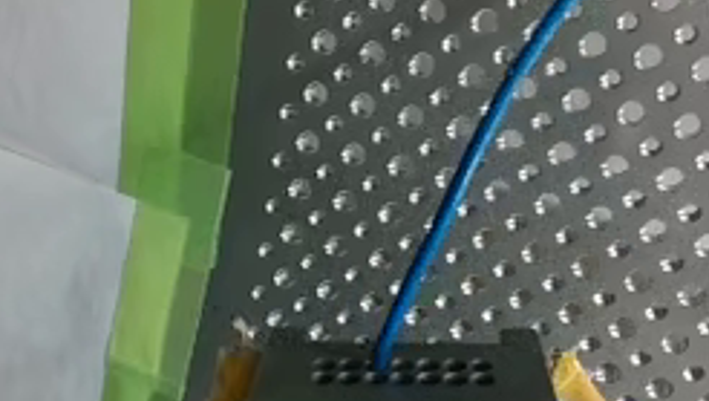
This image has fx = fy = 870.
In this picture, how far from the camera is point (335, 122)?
350 mm
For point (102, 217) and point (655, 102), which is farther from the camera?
point (102, 217)
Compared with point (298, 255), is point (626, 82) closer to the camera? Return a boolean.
true
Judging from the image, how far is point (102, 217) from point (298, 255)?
94 mm
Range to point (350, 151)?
350 mm
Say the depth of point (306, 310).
373 mm
